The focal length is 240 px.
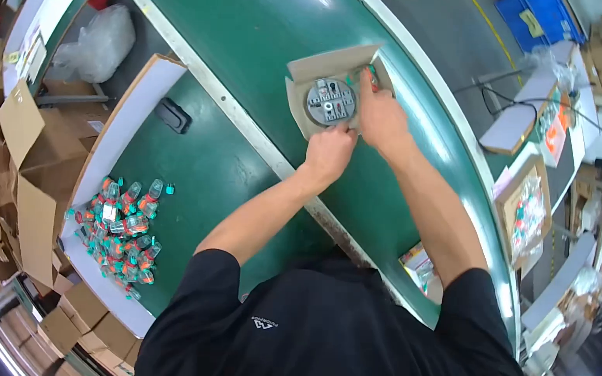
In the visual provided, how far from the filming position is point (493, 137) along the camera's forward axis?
19.51 inches

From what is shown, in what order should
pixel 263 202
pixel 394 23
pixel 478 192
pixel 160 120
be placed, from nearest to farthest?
pixel 263 202 < pixel 394 23 < pixel 160 120 < pixel 478 192

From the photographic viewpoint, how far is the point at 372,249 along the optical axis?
62.3 centimetres

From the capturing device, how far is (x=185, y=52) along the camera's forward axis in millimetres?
472

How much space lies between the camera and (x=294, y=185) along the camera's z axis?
0.403 m

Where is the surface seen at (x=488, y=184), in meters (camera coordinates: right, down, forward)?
(0.565, -0.001, 0.555)

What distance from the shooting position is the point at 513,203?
569mm

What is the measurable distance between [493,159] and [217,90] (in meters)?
0.777

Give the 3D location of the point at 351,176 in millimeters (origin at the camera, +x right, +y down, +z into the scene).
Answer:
(122, -27, 565)

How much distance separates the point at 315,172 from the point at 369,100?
160 millimetres

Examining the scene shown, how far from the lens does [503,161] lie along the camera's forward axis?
533mm

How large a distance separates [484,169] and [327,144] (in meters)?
0.505

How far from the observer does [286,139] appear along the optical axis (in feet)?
1.763

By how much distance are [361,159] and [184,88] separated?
1.522 feet

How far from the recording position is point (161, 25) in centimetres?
44.3

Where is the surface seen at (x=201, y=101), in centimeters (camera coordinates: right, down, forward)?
(-23.8, -20.5, 50.6)

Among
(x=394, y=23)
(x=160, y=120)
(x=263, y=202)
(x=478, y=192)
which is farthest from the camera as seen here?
(x=478, y=192)

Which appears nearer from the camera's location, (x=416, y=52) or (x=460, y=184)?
(x=416, y=52)

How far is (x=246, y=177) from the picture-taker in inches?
21.96

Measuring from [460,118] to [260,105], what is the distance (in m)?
0.512

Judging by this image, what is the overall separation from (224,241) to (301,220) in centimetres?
27.7

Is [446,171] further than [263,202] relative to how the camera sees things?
Yes

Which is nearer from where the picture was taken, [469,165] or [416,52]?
[416,52]
